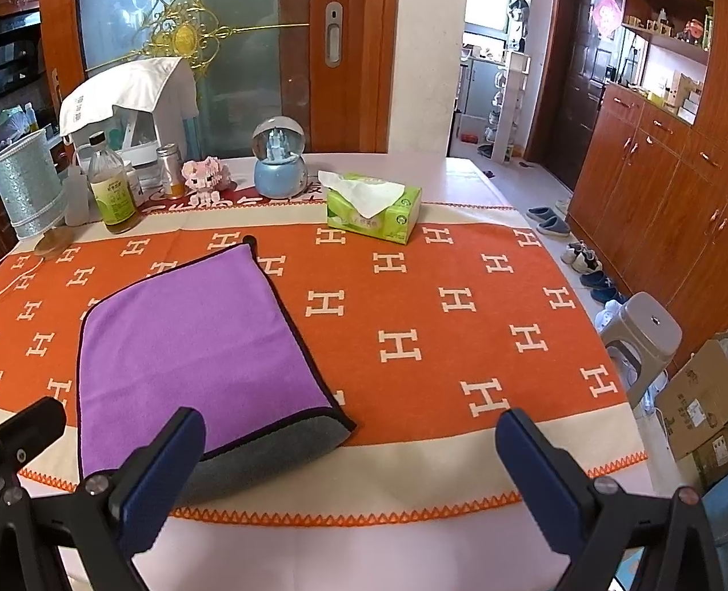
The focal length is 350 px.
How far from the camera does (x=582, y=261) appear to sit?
170.5 cm

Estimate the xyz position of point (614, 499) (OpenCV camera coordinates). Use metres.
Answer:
(0.063, 0.050, 0.059)

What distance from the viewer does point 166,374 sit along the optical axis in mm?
340

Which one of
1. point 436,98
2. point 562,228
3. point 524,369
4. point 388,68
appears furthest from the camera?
point 562,228

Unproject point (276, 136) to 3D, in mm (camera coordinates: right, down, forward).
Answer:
(-155, -287, 570)

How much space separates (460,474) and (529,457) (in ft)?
0.790

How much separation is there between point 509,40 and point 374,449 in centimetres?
378.3

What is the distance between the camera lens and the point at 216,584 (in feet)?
0.652

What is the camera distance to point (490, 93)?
110.81 inches

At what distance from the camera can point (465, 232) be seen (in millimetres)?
579

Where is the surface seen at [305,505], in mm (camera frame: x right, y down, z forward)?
(-50, 184, 264)

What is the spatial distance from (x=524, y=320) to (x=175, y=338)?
0.448m

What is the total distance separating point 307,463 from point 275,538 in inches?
3.09

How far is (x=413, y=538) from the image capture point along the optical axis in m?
0.247

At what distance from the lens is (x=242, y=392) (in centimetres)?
33.7

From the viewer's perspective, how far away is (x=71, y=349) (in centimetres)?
35.0

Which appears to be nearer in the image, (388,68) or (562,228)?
(388,68)

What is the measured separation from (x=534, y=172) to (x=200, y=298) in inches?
122.92

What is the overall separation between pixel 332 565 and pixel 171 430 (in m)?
0.231

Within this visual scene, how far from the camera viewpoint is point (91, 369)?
328mm

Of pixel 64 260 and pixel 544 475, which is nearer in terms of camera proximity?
pixel 544 475

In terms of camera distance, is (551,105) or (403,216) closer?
(403,216)

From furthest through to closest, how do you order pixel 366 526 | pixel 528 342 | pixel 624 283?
pixel 624 283 → pixel 528 342 → pixel 366 526
